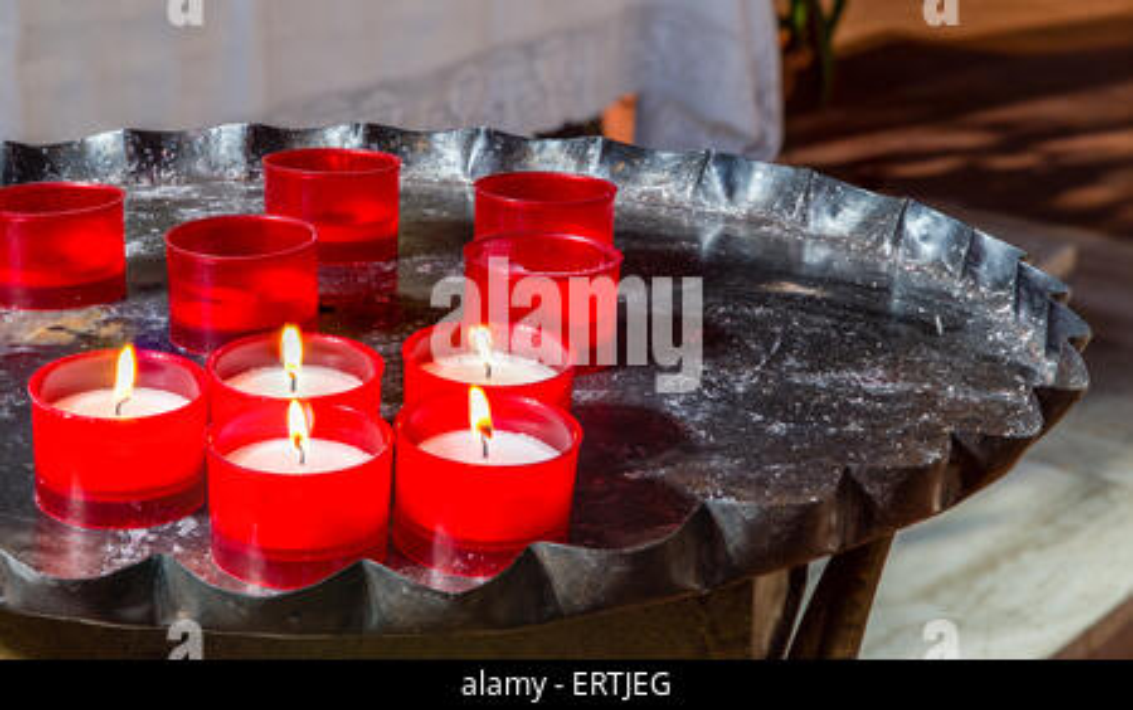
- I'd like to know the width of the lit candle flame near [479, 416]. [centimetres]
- approx. 0.7 centimetres
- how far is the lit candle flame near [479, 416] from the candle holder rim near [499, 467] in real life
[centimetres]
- approx. 3.7 centimetres
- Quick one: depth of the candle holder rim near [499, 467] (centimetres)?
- approx. 69.2 centimetres
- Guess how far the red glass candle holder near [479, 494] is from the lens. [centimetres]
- approx. 69.4 centimetres
